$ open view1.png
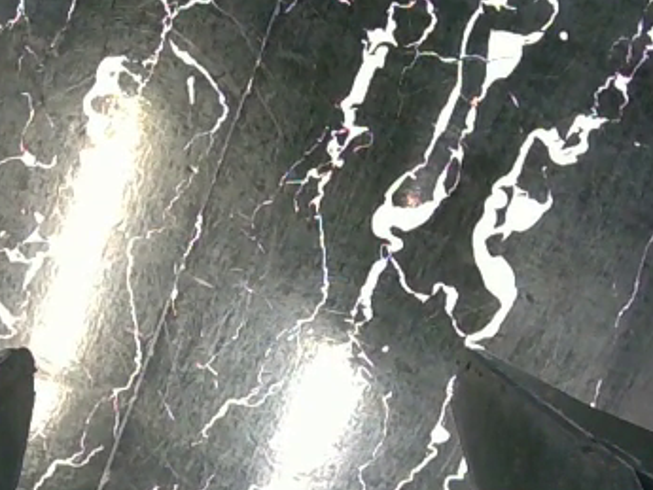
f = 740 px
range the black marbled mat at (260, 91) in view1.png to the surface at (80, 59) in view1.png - 7.8 cm
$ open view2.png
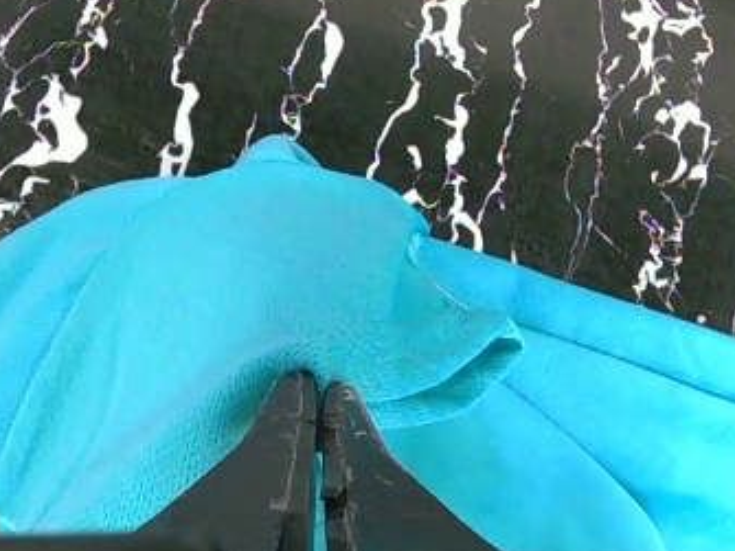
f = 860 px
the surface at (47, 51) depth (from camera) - 37.9 cm
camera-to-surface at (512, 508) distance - 39.5 cm
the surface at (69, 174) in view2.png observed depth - 37.9 cm
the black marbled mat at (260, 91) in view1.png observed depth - 30.2 cm
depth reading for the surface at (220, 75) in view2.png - 39.4 cm
